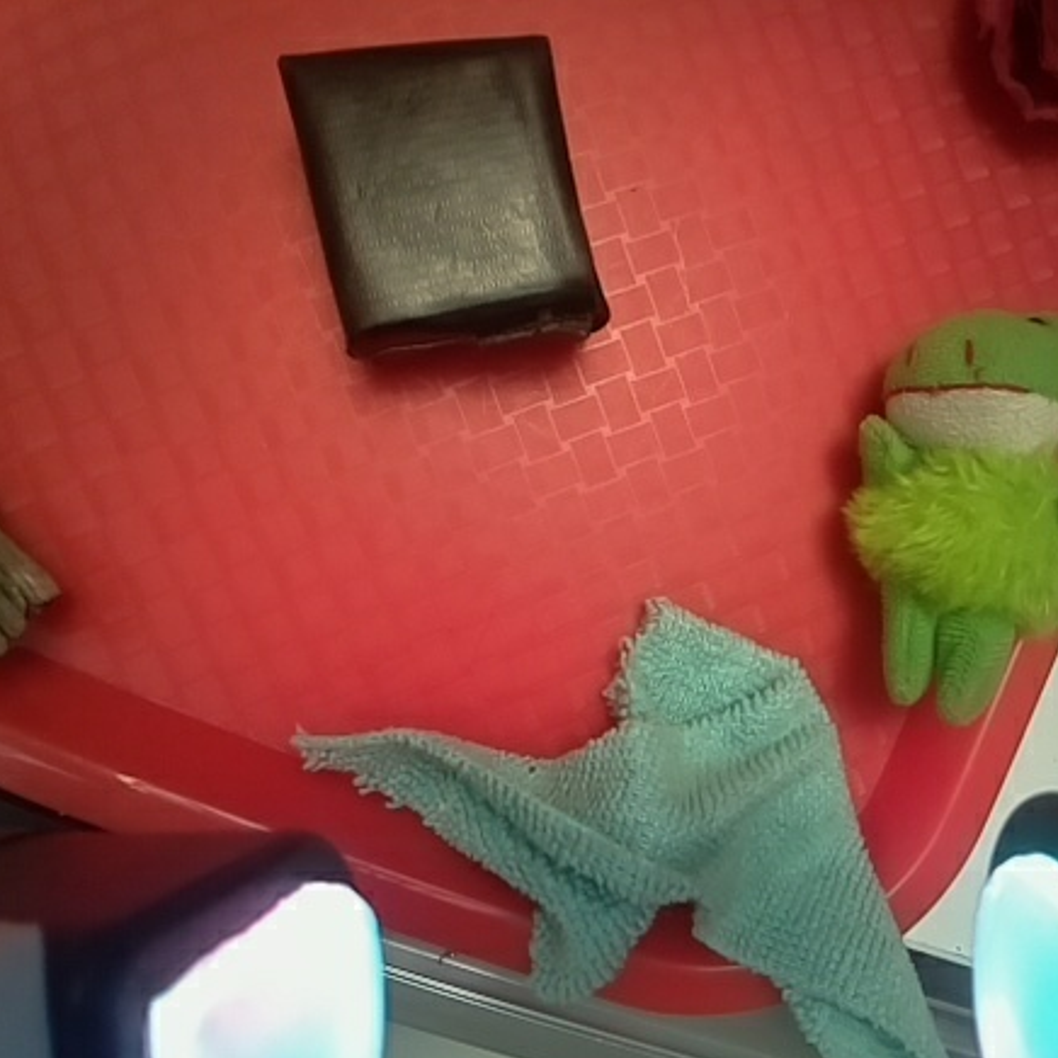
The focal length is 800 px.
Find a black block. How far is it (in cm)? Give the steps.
Position in the image: (440, 192)
Edge pixels: (412, 45), (478, 341)
Span in the image = sqrt((478 - 412)**2 + (341 - 45)**2) = 303 px
Actual span ~ 4.8 cm
Depth = focal length * actual span / span in the image = 800 * 4.8 / 303 = 12.7 cm
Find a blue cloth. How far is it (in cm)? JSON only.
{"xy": [697, 811], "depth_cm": 15.5}
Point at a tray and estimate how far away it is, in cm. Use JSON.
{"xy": [202, 484], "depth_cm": 14.6}
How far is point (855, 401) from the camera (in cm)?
17.3
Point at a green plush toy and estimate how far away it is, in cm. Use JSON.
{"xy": [986, 496], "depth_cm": 14.8}
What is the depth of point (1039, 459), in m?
0.15
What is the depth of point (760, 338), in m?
0.17
